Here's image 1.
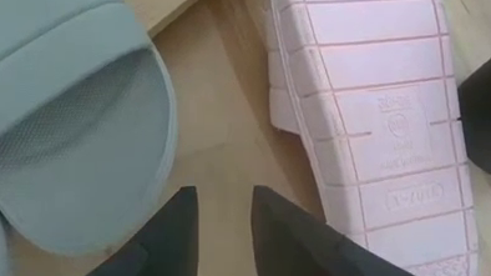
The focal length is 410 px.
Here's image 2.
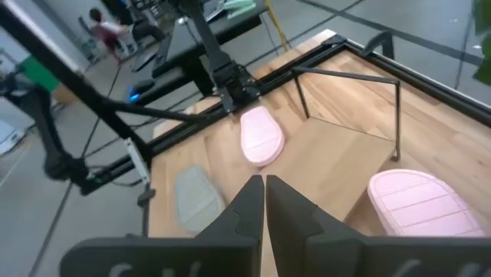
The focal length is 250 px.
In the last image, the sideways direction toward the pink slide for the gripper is right.
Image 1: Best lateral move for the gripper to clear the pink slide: left.
